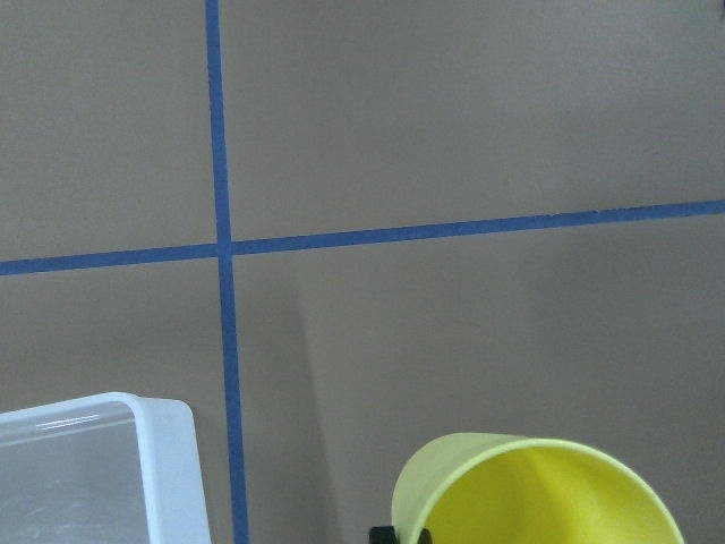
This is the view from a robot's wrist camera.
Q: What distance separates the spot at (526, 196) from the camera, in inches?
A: ~14.8 inches.
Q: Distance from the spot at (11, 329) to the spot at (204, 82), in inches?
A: ~8.7 inches.
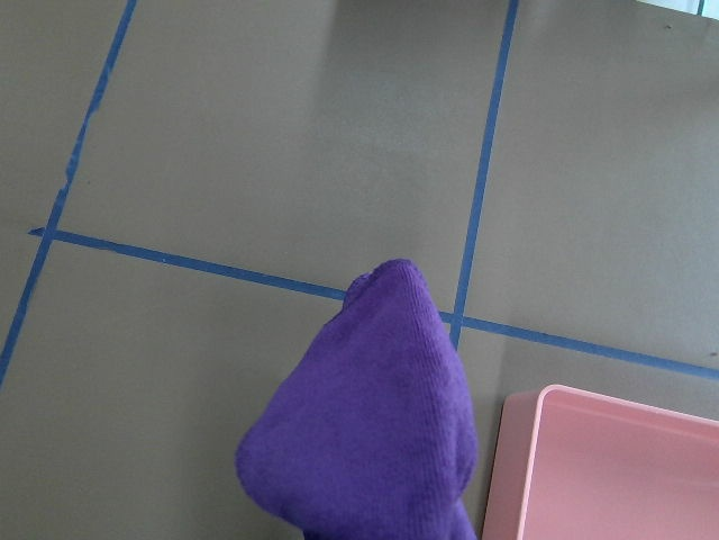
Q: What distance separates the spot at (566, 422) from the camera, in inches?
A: ~19.5 inches.
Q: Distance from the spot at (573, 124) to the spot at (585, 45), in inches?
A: ~3.9 inches.
